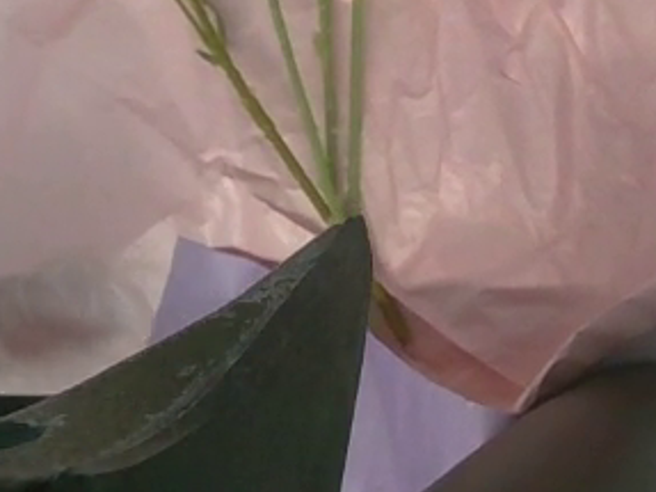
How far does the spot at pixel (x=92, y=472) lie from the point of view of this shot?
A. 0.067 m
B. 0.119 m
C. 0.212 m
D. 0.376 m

A

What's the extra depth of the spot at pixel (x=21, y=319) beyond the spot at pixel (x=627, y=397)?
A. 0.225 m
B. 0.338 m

A

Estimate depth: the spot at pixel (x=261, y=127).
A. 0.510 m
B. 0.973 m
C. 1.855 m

A

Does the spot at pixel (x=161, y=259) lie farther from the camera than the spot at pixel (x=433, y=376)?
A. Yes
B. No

A

